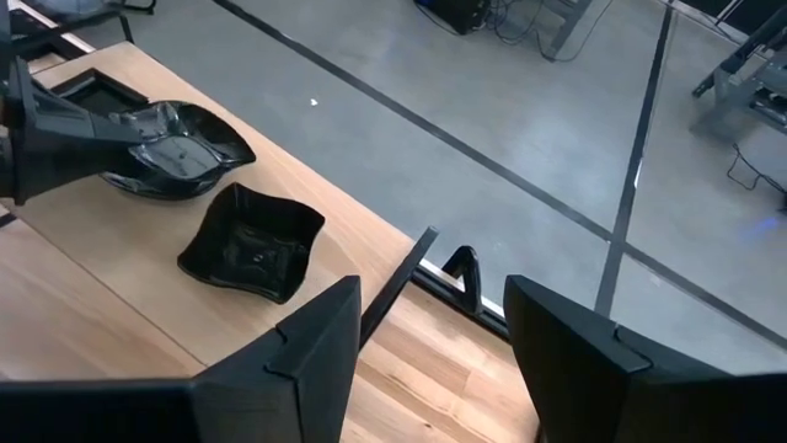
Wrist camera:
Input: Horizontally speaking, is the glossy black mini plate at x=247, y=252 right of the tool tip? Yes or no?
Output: No.
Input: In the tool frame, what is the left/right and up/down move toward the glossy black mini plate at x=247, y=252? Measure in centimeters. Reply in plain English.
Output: Aligning the claw with the glossy black mini plate at x=247, y=252 in the gripper's own frame takes 13.8 cm left and 8.5 cm down.
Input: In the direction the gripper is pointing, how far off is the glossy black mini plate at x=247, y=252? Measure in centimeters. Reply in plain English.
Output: The glossy black mini plate at x=247, y=252 is 20.4 cm ahead.
